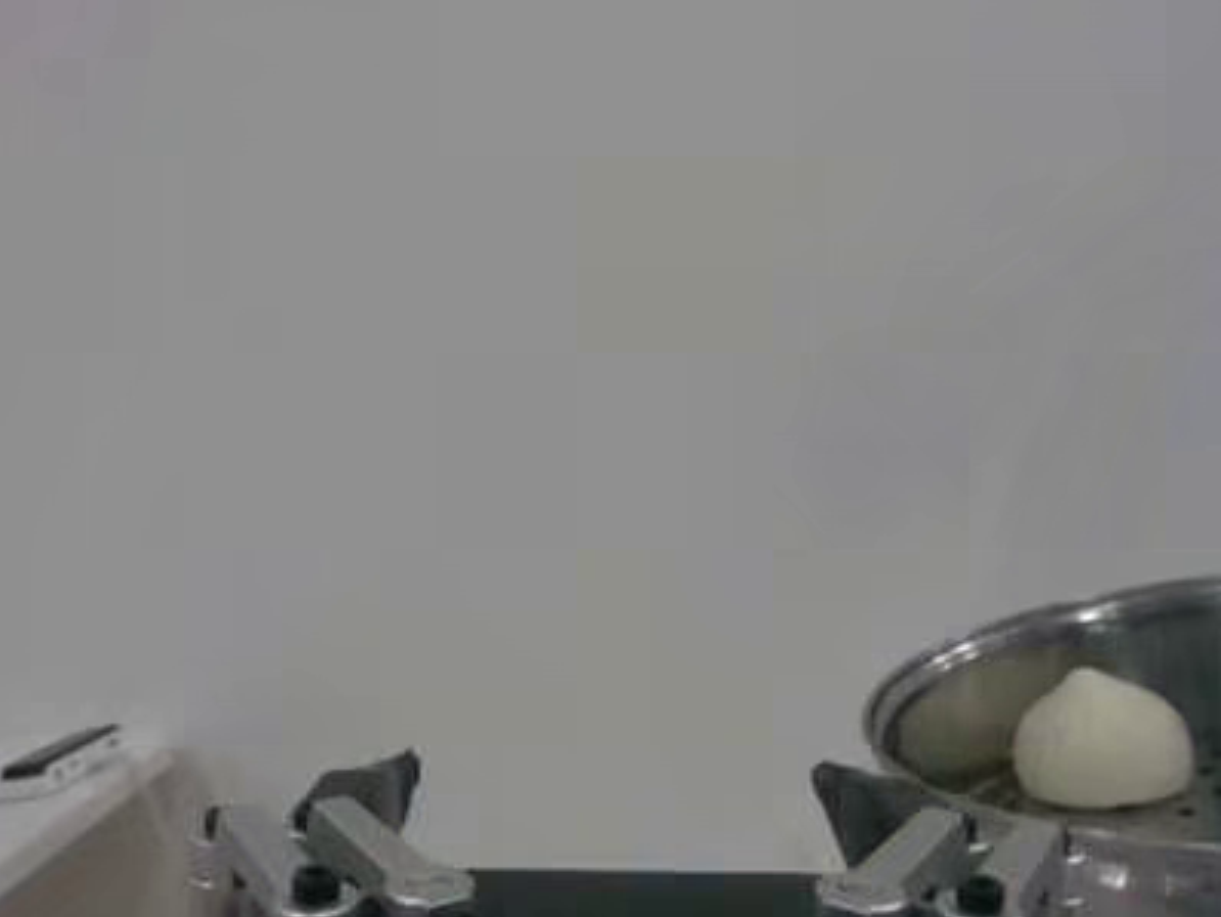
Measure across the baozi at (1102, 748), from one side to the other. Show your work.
Actual size ≈ 6.2 cm
Opposite edges: (1102, 673), (1102, 808)
Size in the image = 808 - 673 = 135 px
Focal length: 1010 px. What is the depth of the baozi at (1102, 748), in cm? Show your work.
Depth = focal length · actual size / size in the image = 1010 · 6.2 / 135 = 46.4 cm
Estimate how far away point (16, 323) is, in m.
0.727
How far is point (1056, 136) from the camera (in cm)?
63.9
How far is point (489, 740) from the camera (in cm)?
73.1
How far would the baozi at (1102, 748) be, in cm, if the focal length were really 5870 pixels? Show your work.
Depth = focal length · actual size / size in the image = 5870 · 6.2 / 135 = 269.6 cm
